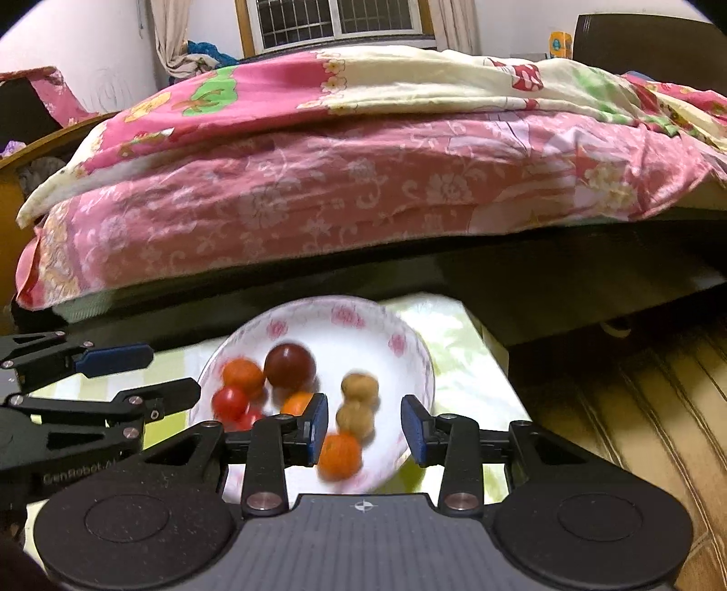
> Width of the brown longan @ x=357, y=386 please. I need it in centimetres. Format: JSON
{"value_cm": 2.6}
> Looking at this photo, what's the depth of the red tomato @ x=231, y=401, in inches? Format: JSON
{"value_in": 8.8}
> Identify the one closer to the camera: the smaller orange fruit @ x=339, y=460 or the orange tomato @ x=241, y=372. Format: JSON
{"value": "smaller orange fruit"}
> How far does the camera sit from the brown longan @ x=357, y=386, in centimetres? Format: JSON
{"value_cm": 23.0}
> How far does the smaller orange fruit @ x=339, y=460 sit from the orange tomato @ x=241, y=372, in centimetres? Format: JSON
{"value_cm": 10.8}
